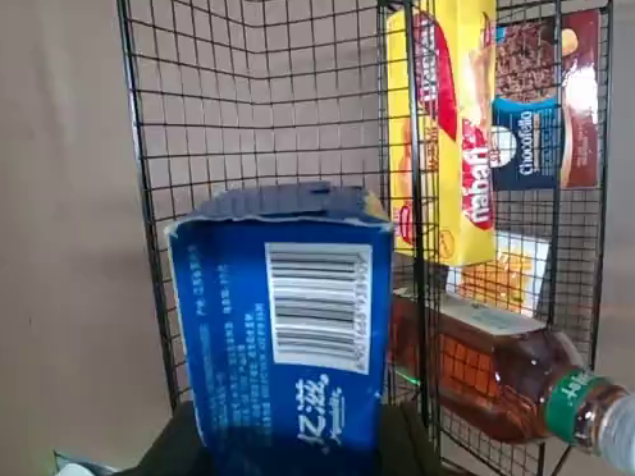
Are the camera and the spot at pixel (424,182) more than 22 cm apart?
Answer: Yep.
Work out how far the spot at pixel (210,106) is from the spot at pixel (114,416). Answer in a sentence.
Answer: The direct distance between the spot at pixel (210,106) and the spot at pixel (114,416) works out to 60.7 cm.
distance camera the spot at pixel (453,274)
Answer in a sentence.
Answer: Relative to the camera, the spot at pixel (453,274) sits at a depth of 54.4 cm.
Say the depth of the spot at pixel (12,45). Answer in a sentence.
Answer: Along the camera's viewing axis, the spot at pixel (12,45) is 86.5 cm out.
Give me the direct distance from the spot at pixel (145,360) to the spot at pixel (453,274). Answer in a sentence.
Answer: The vector from the spot at pixel (145,360) to the spot at pixel (453,274) has a length of 57.3 cm.
Say which is nearer to the lens: the spot at pixel (145,360) or the spot at pixel (595,206). Answer in a sentence.
Answer: Of the two, the spot at pixel (145,360) and the spot at pixel (595,206), the one nearest the camera is the spot at pixel (595,206).
ok so the spot at pixel (114,416) and the spot at pixel (210,106), which one is further away from the camera in this shot
Answer in a sentence.
Answer: Given the spot at pixel (114,416) and the spot at pixel (210,106), the farther one from the lens is the spot at pixel (114,416).
